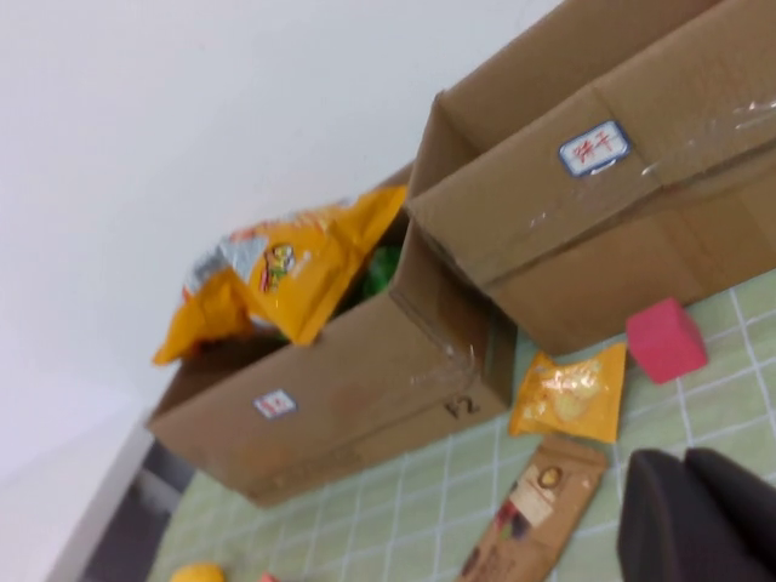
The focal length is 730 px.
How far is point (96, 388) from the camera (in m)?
1.034
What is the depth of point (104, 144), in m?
0.772
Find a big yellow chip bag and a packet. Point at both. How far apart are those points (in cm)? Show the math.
Big yellow chip bag: at (281, 273), depth ~ 59.2 cm
Packet: at (521, 545), depth ~ 48.1 cm
Difference in the image plane ~ 25.1 cm
Depth difference = 59.2 - 48.1 = 11.1 cm
Distance = sqrt(difference in the image plane**2 + depth difference**2) = sqrt(25.1**2 + 11.1**2) = 27.4 cm
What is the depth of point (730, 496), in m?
0.098
